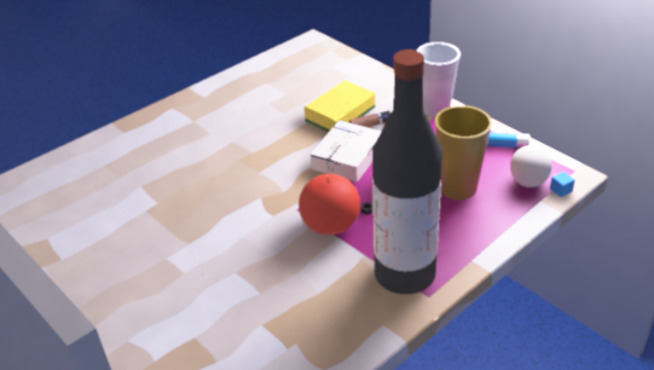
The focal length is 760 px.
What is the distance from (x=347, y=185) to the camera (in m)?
0.966

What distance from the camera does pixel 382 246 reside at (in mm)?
875

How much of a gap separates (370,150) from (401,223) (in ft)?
0.886

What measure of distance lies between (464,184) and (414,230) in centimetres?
19.9

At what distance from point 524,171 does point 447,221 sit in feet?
0.412

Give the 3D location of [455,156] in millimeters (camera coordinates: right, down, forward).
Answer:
(166, -37, 980)

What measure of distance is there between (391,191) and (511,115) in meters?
0.892

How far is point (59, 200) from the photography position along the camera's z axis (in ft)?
3.542

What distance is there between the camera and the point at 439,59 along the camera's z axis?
1.179 metres

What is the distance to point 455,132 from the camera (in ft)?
3.376

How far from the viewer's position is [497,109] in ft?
5.416

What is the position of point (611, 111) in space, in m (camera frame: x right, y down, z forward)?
(0.540, -0.139, 1.424)

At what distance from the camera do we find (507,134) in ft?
3.635

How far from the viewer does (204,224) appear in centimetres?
102.5

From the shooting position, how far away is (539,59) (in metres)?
1.497

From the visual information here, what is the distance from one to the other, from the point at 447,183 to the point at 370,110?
0.240 meters

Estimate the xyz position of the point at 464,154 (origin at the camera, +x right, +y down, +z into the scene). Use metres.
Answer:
(0.177, -0.040, 0.973)

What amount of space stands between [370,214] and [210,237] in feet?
0.694
